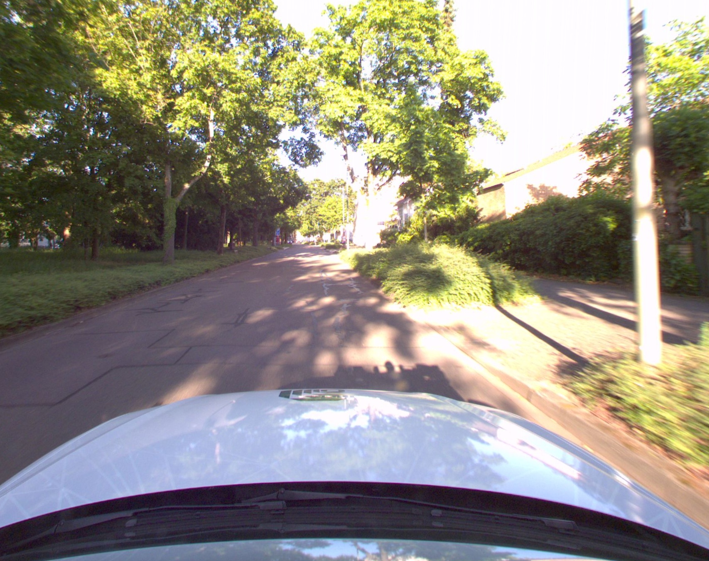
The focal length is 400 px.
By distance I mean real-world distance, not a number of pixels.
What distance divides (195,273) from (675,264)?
1565 centimetres

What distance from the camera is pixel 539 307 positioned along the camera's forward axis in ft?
27.7

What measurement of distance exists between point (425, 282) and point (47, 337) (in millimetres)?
7451

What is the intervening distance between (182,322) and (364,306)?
13.2 feet

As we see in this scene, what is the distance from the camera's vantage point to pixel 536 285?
1132cm

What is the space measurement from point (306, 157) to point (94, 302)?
77.6 ft

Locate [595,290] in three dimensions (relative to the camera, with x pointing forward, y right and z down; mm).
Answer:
(10191, 5500, 161)

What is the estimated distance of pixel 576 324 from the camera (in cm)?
695

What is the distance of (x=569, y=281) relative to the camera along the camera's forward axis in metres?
11.8

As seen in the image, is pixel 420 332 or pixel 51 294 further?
pixel 51 294

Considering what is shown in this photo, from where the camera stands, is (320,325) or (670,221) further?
(670,221)

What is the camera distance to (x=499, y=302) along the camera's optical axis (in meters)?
9.02

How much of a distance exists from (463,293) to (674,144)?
17.5 feet

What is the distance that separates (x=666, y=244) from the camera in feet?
31.3

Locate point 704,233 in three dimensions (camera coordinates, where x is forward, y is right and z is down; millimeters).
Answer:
(8798, 6815, -976)

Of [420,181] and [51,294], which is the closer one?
[51,294]

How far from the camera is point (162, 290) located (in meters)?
12.6

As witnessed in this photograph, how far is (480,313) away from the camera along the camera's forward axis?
26.8 ft

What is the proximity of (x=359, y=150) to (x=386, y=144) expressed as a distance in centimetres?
127

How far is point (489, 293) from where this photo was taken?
29.3 feet

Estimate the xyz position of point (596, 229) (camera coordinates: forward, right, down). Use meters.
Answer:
(11.11, 6.12, -1.34)

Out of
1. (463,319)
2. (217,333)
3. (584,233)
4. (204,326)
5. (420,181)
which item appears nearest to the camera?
(217,333)

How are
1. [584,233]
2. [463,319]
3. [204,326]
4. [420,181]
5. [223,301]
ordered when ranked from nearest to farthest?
1. [204,326]
2. [463,319]
3. [223,301]
4. [584,233]
5. [420,181]
